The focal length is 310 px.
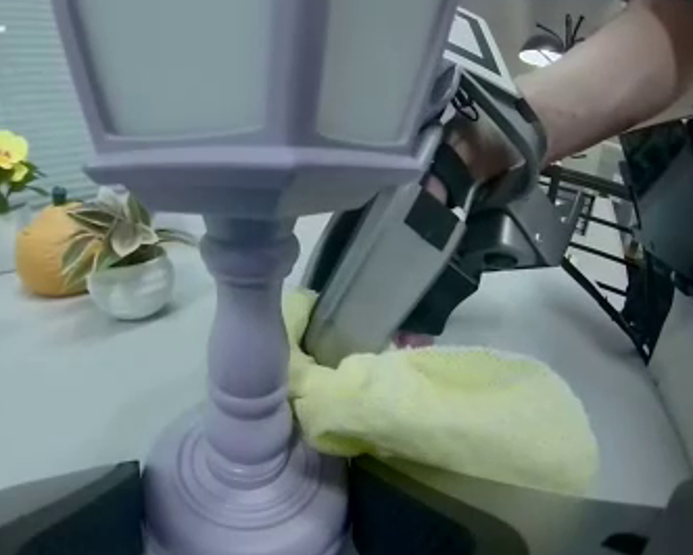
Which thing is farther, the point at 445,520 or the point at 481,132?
the point at 481,132

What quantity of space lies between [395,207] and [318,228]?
0.37 metres

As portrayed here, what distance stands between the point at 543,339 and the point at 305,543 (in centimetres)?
24.4

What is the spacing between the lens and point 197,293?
0.23 metres

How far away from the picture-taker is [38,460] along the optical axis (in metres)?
0.07

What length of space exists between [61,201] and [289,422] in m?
0.27

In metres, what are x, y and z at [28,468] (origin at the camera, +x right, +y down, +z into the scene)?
(-0.120, 0.077, 0.069)

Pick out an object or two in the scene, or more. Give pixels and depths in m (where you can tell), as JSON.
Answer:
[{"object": "yellow cloth", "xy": [458, 409]}, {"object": "lamp", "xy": [247, 188], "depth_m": 0.034}]

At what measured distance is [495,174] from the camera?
0.512 feet

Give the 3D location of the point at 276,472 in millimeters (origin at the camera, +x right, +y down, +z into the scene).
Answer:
(-19, 61, 86)

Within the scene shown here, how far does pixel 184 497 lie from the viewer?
0.252 feet

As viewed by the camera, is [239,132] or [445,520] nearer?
[239,132]

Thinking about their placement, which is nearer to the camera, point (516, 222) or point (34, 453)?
point (34, 453)

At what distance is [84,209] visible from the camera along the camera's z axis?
15.8cm

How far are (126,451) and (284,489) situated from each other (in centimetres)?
7.0

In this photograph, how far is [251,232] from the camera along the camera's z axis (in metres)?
0.05

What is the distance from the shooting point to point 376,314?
0.11 m

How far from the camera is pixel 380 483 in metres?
0.07
